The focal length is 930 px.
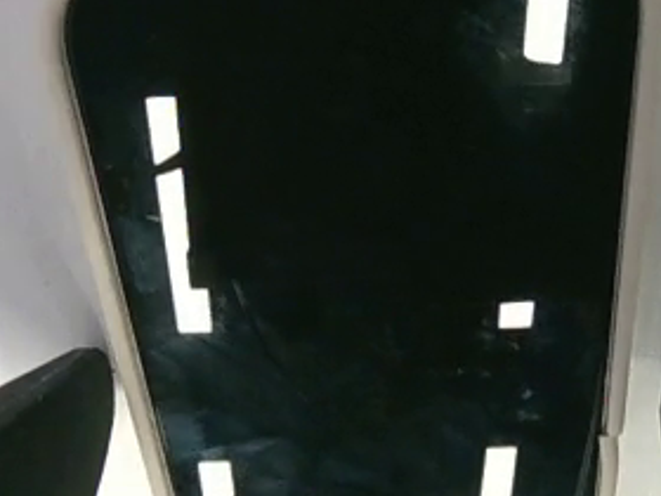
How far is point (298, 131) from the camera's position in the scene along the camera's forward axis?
12.0 centimetres

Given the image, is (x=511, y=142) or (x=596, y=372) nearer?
(x=511, y=142)

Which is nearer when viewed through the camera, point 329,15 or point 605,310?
point 329,15

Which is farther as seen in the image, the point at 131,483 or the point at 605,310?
the point at 131,483

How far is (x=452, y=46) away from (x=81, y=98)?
0.154 feet

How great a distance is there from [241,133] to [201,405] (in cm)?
4.6

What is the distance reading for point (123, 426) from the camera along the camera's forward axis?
160 mm

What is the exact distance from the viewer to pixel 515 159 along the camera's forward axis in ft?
0.400

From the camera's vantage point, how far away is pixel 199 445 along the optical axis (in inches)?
5.85

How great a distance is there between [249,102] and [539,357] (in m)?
0.058

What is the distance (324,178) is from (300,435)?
46 mm

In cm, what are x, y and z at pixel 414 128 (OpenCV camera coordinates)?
(1.1, -1.5, 12.0)

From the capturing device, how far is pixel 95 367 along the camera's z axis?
0.144m

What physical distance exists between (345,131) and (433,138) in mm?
11

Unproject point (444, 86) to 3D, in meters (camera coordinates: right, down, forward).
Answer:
(0.015, -0.020, 0.117)

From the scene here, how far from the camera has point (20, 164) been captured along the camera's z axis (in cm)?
13.5

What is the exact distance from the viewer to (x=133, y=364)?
5.55 inches

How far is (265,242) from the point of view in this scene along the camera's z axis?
0.129 m

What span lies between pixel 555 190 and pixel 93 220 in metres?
0.063

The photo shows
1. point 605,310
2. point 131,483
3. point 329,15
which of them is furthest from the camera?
point 131,483

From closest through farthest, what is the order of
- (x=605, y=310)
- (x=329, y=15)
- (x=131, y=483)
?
(x=329, y=15), (x=605, y=310), (x=131, y=483)

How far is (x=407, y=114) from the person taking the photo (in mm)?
119

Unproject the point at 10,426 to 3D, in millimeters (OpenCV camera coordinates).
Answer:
(-38, 21, 113)
